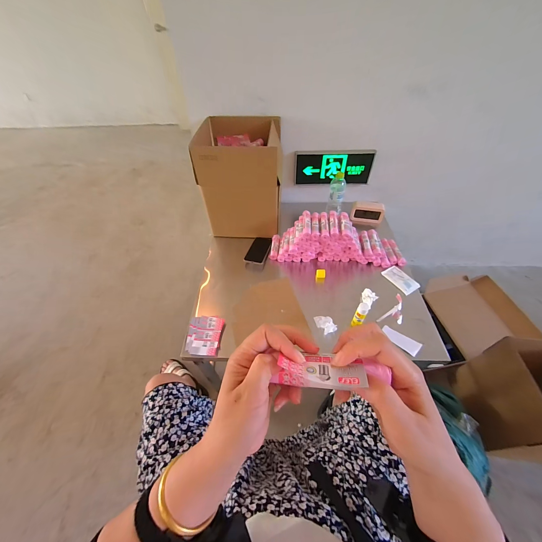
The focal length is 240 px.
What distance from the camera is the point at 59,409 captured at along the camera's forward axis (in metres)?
1.055

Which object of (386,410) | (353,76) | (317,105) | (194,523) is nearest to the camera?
(386,410)

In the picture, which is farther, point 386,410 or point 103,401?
point 103,401

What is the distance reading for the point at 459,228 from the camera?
1.613m

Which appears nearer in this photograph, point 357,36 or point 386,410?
point 386,410

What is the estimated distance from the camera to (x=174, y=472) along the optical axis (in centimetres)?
22.3

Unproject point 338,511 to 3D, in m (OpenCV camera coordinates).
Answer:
(0.104, 0.373, 0.373)

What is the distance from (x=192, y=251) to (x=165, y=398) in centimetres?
139.1

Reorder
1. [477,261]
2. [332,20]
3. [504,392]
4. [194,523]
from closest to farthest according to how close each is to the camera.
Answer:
[194,523] → [504,392] → [332,20] → [477,261]

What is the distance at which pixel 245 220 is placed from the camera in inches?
39.15

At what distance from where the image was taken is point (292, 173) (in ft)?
3.730

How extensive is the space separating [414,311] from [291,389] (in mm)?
771

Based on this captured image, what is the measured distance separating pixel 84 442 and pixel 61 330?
25.77 inches

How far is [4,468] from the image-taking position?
989mm

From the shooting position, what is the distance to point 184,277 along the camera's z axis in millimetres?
1697

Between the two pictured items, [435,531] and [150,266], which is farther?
[150,266]

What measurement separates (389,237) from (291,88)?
96.2cm

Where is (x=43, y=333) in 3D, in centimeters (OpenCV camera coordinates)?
(-121.6, 33.5, 128.6)

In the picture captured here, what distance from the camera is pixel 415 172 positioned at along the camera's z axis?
5.278 ft

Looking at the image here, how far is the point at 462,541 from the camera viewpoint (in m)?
0.205

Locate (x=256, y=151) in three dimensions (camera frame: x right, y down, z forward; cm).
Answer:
(-4.9, -39.5, 79.6)

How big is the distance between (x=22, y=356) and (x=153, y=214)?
5.096 ft

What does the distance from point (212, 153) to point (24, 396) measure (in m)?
1.471
